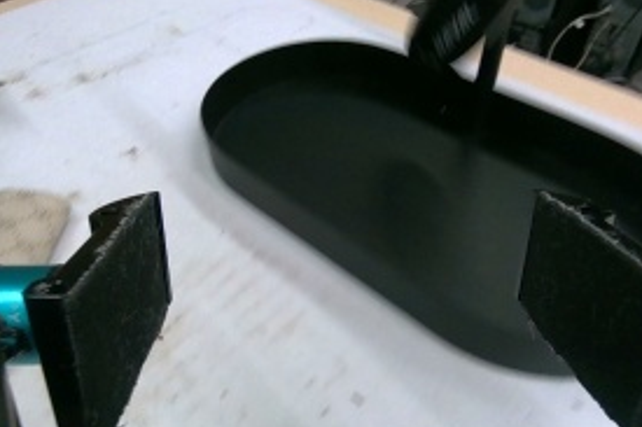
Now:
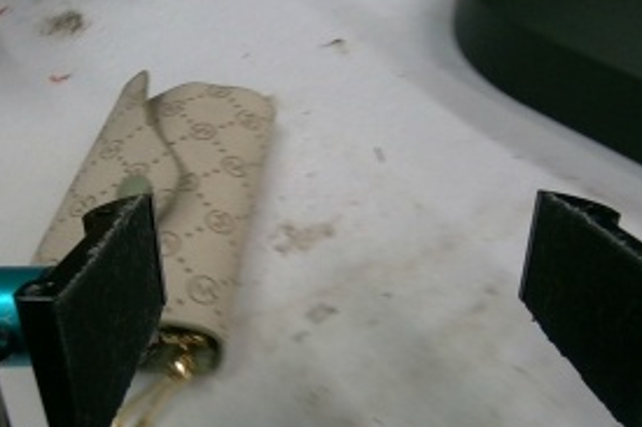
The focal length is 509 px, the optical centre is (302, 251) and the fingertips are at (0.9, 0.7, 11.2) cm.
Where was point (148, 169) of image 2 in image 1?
out of view
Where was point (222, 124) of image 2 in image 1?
[22, 219]
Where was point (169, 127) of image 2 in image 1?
out of view
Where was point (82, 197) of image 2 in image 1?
out of view
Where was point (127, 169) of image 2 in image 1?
out of view
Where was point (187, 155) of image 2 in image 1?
out of view
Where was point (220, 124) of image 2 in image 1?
[20, 219]
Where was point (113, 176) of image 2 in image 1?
out of view
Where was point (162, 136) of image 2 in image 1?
out of view
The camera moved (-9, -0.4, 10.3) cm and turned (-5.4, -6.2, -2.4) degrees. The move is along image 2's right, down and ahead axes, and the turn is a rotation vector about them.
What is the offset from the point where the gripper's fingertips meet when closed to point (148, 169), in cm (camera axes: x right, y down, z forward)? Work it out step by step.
In image 1: out of view, so can't triangulate
Depth ≈ 15.4 cm
Right of the camera = (x − centre x) × depth / focal length = (148 − 302) × 15.4 / 509 = -4.7 cm
Down from the camera = (y − centre y) × depth / focal length = (169 − 251) × 15.4 / 509 = -2.5 cm
From the fingertips = (right, down, depth) − fingertips = (-4.7, -2.5, 15.4) − (0.9, 0.7, 11.2) = (-5.6, -3.2, 4.2) cm
Would closing now pinch that exact spot? no
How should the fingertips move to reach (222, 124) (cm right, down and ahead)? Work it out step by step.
In image 1: (22, 219)
Lens distortion: small
Corrected for the turn = (22, 219) rotated by (5.4, 6.2, 2.4) degrees = (90, 163)
Parallax in x = 90 − 222 = -132 px
Pixels from centre = 90 − 302 = -212 px
Depth = (focal length × move right − pixels from centre × move ahead) / parallax = (509 × (-9) − (-212) × 10.3) / (-132) = (-4581 − (-2183.6)) / (-132) = -2397.4 / (-132) = 18.2 cm
Right of the camera = (x − centre x) × depth / focal length = (222 − 302) × 18.2 / 509 = -2.9 cm
Down from the camera = (y − centre y) × depth / focal length = (124 − 251) × 18.2 / 509 = -4.5 cm
From the fingertips = (right, down, depth) − fingertips = (-2.9, -4.5, 18.2) − (0.9, 0.7, 11.2) = (-3.8, -5.2, 7.0) cm
Would closing now pinch that exact spot? no
